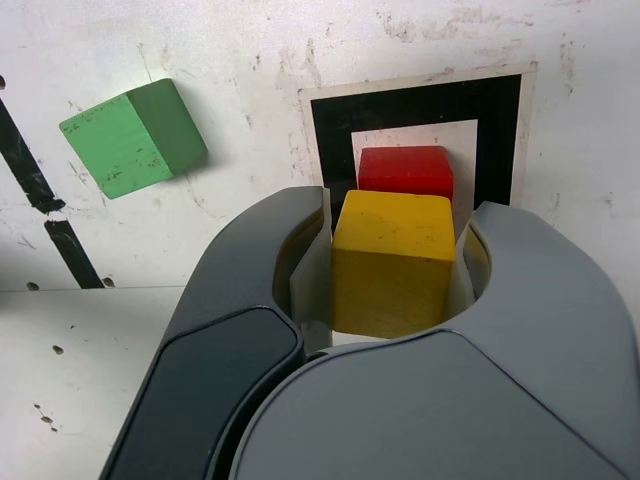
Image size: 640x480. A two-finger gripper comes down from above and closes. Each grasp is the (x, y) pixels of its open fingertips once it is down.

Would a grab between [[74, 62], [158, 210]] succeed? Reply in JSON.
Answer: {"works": true}

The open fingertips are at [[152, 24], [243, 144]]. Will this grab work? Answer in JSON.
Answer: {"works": false, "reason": "slips"}

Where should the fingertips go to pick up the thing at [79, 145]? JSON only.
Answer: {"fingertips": [[130, 53], [164, 195]]}

